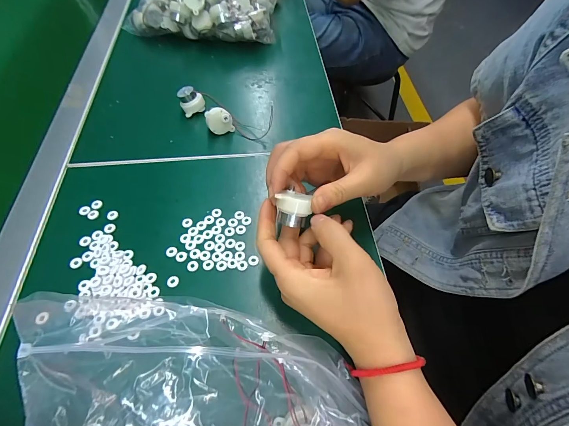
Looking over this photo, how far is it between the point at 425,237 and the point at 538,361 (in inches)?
6.90

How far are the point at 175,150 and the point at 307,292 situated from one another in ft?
0.86

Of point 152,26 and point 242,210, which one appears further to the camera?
point 152,26

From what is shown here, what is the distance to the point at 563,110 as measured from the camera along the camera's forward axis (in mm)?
204

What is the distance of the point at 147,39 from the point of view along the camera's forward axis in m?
0.50

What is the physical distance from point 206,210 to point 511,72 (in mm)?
321

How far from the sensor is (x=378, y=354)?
0.20m

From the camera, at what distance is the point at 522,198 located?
0.22 meters

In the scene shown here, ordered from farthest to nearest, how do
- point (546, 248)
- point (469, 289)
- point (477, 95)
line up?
1. point (477, 95)
2. point (469, 289)
3. point (546, 248)

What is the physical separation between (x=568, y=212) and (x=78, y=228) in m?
0.42

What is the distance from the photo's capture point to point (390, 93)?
1224 millimetres

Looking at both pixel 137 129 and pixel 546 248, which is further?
pixel 137 129

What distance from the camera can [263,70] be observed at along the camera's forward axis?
0.47 metres

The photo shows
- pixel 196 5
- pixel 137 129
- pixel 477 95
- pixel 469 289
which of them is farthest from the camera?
pixel 196 5

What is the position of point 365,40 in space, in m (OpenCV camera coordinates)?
(0.218, -0.462, 0.772)

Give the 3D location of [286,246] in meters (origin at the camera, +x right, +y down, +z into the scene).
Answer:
(0.002, 0.029, 0.258)

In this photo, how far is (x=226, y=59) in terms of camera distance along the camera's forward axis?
489 mm

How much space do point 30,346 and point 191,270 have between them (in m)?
0.13

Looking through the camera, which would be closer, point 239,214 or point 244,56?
point 239,214

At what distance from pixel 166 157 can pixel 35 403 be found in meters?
0.26

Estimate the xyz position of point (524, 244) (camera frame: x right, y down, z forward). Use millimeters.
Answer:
(194, 25, 233)

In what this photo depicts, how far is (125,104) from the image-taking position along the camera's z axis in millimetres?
417

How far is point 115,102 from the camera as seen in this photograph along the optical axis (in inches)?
16.50
